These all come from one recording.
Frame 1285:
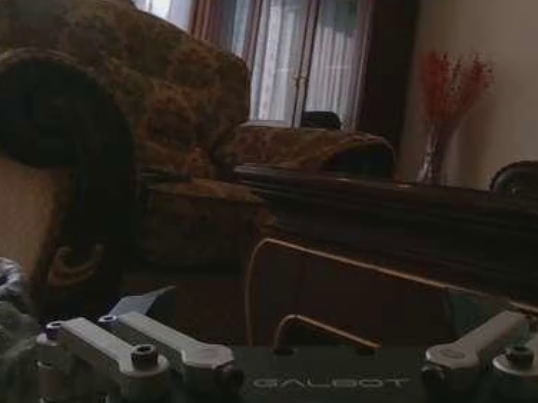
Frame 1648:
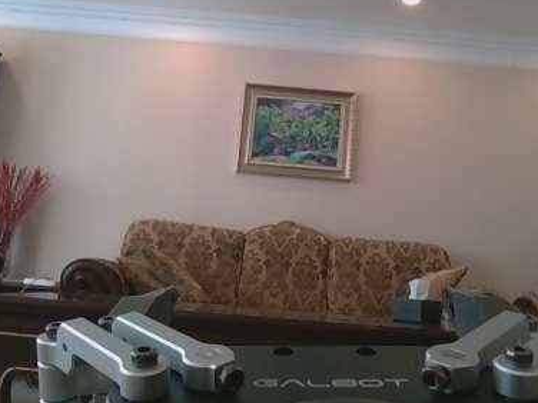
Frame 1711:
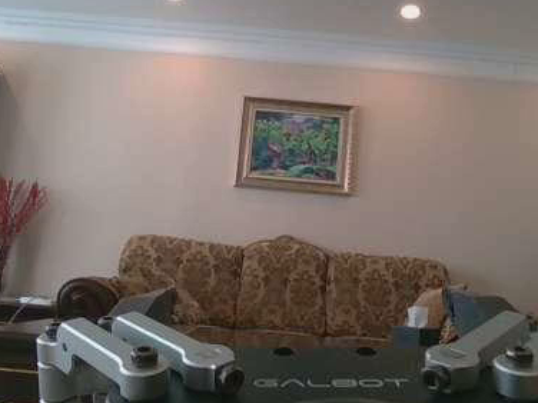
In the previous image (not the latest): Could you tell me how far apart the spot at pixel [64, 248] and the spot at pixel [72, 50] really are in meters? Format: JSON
{"answer_m": 1.41}
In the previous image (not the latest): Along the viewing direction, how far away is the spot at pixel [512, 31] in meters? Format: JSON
{"answer_m": 3.87}
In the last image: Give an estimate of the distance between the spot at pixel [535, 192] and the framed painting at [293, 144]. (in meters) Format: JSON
{"answer_m": 1.70}
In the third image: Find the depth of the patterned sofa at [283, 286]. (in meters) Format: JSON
{"answer_m": 3.42}
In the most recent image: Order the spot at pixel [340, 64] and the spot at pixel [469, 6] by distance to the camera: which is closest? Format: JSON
{"answer": "spot at pixel [469, 6]"}
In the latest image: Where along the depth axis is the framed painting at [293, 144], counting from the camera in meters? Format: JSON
{"answer_m": 3.87}
